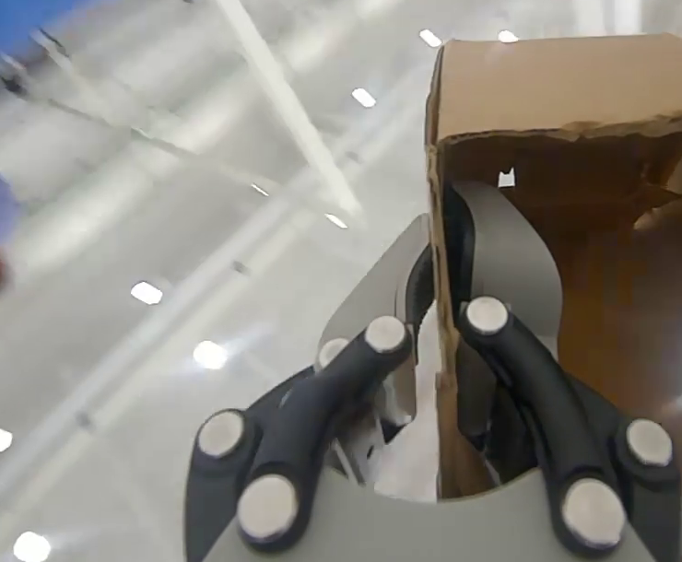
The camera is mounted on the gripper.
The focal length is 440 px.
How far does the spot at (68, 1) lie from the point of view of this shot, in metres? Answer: 2.400
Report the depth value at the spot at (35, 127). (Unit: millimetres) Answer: 4616
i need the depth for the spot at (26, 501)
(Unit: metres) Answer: 4.295
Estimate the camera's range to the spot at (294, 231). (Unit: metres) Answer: 4.676
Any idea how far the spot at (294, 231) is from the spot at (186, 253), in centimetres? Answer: 113.7
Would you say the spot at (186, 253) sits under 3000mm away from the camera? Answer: no
